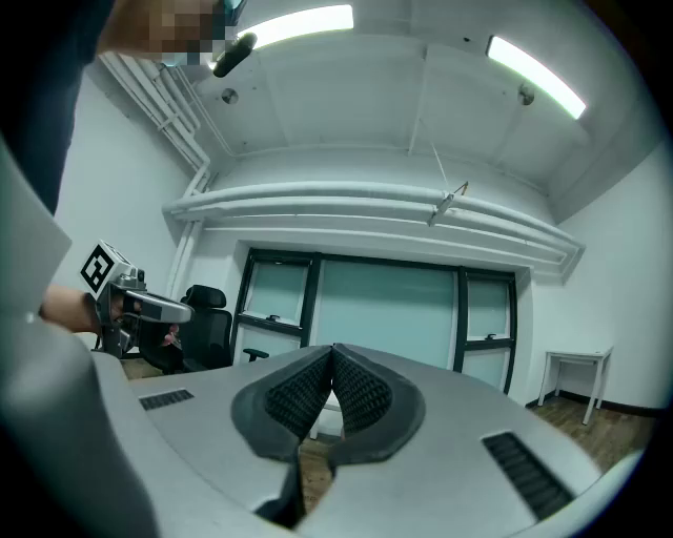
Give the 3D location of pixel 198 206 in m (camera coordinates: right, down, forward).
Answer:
(-1.518, -0.664, 1.363)

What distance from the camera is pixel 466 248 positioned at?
1407mm

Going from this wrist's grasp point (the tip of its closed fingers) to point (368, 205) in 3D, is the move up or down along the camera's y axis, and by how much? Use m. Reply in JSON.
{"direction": "up", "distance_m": 0.557}

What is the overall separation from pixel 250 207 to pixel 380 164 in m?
1.550

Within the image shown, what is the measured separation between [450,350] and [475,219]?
1413 mm

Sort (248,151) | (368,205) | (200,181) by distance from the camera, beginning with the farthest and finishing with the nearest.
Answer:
(248,151), (200,181), (368,205)

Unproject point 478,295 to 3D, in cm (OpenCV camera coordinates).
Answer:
(174.8, 35.8, 154.7)

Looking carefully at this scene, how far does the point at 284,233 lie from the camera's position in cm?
167.2

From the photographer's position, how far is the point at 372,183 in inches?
41.76

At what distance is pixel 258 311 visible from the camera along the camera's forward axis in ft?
6.008

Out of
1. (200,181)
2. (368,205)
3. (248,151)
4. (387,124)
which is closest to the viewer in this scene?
(368,205)

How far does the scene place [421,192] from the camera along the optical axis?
1.004 metres

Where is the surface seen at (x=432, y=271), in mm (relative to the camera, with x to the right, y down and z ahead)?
(1146, 59, 1721)

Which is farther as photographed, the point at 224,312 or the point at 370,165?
the point at 370,165

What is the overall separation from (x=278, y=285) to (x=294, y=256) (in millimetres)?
409

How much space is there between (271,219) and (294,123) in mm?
1387

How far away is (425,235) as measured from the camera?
4.865 feet

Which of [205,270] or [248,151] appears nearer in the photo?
[205,270]

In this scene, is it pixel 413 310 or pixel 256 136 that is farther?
pixel 256 136

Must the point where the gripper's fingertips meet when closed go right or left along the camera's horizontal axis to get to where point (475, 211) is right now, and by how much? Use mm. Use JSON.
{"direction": "right", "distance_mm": 1126}

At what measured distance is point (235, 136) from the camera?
1.766m

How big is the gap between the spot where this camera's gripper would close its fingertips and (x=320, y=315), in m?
1.723

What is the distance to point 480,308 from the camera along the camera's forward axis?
150.8 cm

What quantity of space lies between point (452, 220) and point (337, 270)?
129.9 cm

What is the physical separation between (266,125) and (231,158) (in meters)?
0.880

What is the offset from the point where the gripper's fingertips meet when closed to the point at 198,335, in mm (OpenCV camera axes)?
(-1052, 478, 830)

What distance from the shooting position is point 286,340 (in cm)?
167.4
